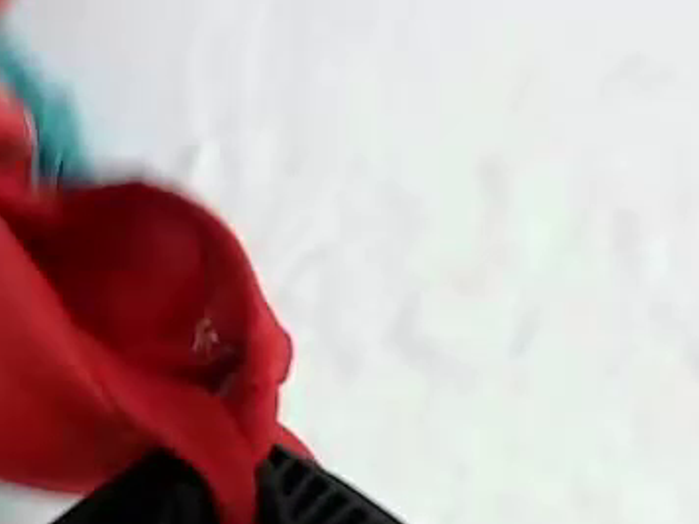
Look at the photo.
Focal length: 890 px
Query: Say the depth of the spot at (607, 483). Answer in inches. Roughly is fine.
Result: 10 inches
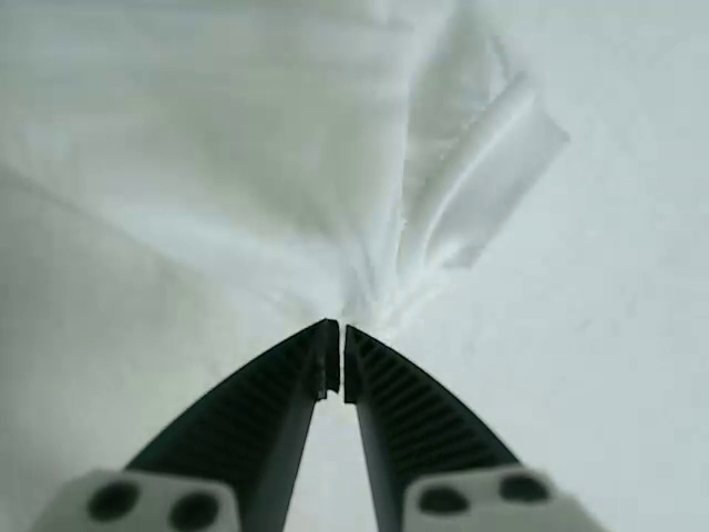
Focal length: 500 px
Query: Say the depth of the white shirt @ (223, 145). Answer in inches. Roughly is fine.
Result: 7 inches
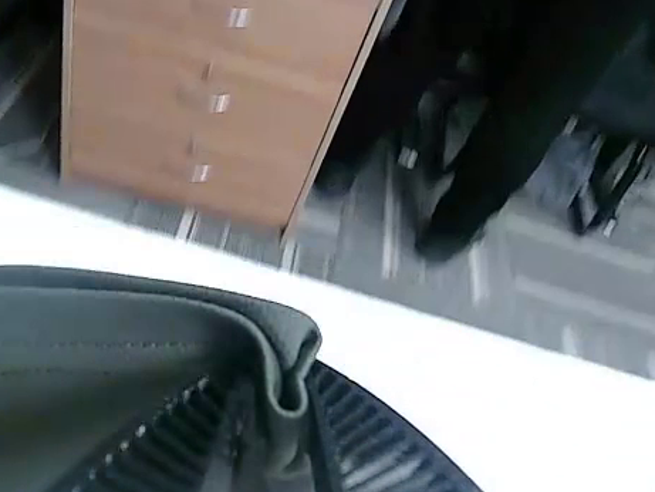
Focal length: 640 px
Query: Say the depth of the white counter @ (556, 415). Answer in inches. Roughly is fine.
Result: 19 inches
